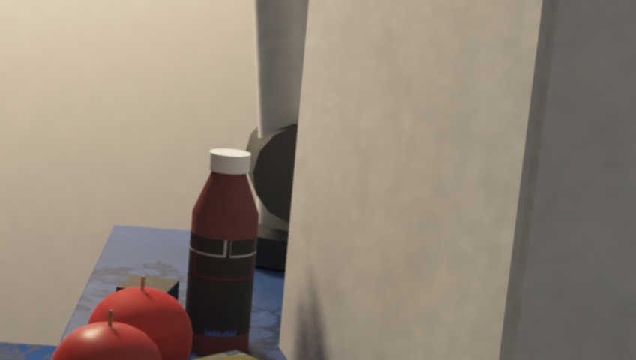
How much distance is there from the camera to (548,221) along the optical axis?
539mm

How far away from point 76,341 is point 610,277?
1.110 ft

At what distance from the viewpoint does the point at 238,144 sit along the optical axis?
3101 millimetres

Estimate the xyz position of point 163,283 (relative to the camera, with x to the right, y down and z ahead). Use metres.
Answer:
(-0.118, 0.079, 0.951)

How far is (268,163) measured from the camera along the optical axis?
1.141 m

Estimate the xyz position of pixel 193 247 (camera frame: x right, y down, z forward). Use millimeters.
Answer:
(-91, 49, 912)

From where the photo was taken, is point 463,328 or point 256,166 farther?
point 256,166

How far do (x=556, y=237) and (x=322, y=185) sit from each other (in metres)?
0.321

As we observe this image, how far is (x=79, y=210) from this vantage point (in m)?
3.113

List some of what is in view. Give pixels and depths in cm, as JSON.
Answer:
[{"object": "bottle", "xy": [223, 256], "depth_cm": 90.1}]

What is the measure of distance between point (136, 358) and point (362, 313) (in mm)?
137

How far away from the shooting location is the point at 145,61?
305.0 cm

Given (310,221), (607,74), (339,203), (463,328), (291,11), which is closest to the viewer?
(607,74)

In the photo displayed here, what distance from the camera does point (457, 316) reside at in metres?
0.604

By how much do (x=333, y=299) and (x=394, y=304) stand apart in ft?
0.397

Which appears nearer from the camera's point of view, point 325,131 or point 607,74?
point 607,74

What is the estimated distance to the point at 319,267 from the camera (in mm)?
846

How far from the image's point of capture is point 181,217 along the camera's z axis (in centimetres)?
313.0
